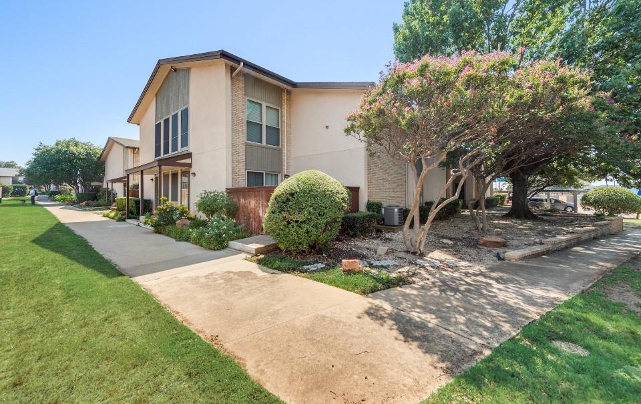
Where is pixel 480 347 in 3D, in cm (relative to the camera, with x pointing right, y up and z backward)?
(176, -160, -296)

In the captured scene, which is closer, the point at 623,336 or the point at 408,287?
the point at 623,336

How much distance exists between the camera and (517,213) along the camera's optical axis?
627 inches

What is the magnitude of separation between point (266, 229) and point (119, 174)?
90.9ft

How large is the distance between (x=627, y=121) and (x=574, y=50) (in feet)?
9.66

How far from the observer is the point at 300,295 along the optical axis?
4.57 meters

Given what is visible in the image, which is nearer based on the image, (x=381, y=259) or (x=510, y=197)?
(x=381, y=259)

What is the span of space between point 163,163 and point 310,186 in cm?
875

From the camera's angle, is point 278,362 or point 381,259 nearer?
point 278,362

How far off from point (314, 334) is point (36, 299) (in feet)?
14.2

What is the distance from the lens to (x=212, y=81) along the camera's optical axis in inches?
473

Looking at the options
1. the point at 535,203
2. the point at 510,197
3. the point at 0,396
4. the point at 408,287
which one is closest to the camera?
the point at 0,396

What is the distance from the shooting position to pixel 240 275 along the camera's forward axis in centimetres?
575

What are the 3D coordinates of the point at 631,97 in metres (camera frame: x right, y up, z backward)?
(9.30, 3.13, -8.04)

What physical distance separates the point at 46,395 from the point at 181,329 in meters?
1.24

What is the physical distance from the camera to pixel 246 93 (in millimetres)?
11977

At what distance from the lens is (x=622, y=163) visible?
8680 millimetres

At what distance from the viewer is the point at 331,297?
4.45m

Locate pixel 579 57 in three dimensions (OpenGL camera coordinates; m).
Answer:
(8.81, 4.90, -9.16)

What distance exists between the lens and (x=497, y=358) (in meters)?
2.72

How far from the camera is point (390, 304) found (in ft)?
13.7

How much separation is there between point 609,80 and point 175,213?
53.2 feet

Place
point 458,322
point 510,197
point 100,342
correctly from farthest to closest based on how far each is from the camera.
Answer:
1. point 510,197
2. point 458,322
3. point 100,342
